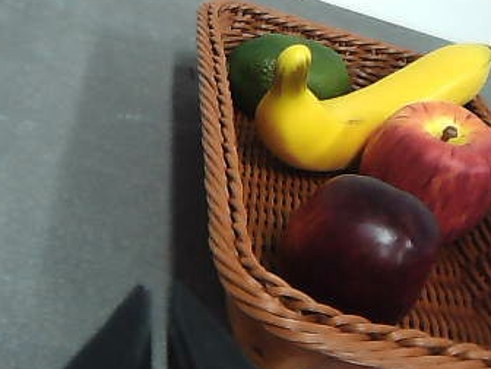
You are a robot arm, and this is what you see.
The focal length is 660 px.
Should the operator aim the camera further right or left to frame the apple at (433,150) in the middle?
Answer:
right
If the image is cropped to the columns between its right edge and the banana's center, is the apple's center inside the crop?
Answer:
yes
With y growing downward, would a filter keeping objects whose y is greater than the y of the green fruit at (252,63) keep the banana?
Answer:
yes
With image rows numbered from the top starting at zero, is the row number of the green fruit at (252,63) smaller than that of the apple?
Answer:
yes
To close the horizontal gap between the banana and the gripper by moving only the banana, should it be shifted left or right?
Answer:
left
